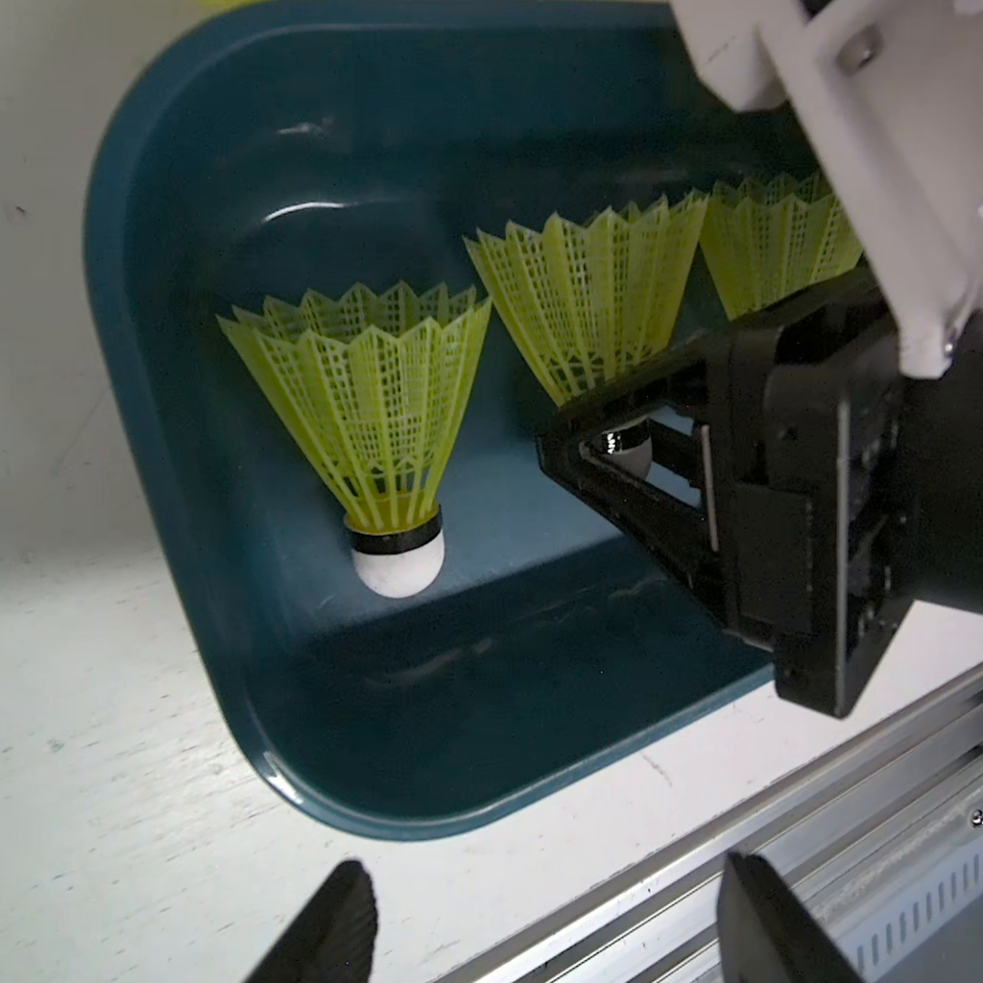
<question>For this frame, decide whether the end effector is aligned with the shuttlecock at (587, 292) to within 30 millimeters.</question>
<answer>No.</answer>
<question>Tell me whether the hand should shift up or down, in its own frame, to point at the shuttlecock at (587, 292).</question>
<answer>Move up.</answer>
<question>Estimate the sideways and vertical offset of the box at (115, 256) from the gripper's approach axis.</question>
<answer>Shift 7.5 centimeters to the left and 7.6 centimeters up.</answer>
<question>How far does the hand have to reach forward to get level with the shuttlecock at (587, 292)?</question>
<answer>Roughly 11.0 centimeters.</answer>
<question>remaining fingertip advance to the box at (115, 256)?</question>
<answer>About 5.5 centimeters.</answer>
